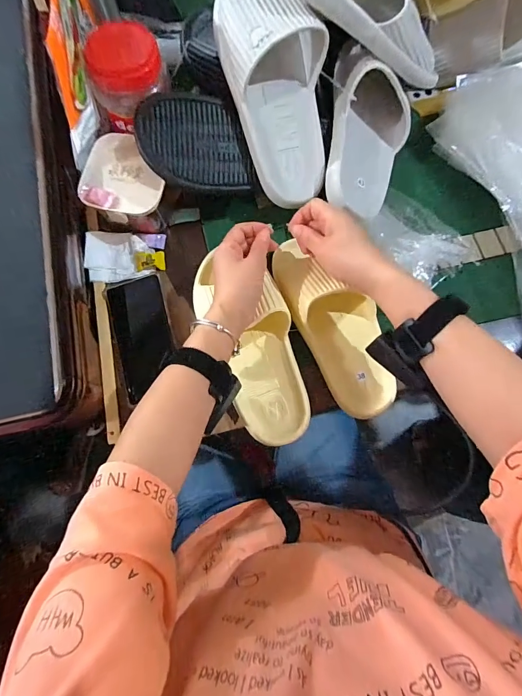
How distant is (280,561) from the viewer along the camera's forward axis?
0.34m

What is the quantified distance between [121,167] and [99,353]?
241 mm

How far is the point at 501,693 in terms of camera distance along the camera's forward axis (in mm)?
192

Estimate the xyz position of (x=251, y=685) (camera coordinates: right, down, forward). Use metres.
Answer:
(-0.006, 0.200, 0.216)

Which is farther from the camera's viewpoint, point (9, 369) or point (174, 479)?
point (9, 369)

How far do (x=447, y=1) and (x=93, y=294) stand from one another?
59.8 centimetres

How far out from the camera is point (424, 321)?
0.32 meters

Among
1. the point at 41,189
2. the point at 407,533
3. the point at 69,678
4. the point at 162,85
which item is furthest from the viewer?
the point at 407,533

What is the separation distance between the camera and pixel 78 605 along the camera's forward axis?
196 mm

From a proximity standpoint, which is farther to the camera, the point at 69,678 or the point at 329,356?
the point at 329,356

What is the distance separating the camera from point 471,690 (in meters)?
0.20

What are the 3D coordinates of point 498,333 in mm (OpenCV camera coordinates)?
(319, -20, 492)

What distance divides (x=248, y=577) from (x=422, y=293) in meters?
0.29

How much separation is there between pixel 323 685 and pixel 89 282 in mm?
476

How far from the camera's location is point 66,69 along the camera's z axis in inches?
13.51

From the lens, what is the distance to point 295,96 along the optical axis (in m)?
0.44

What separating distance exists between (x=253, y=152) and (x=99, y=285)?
266mm

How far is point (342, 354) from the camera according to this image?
1.454ft

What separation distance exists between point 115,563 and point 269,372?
26.2 cm

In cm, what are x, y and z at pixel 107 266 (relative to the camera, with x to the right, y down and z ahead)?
(-21.1, -11.3, 48.4)

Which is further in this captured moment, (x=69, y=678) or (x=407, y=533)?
(x=407, y=533)

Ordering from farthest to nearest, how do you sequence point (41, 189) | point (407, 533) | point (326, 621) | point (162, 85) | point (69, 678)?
point (407, 533), point (162, 85), point (41, 189), point (326, 621), point (69, 678)

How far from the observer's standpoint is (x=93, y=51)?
15.62 inches
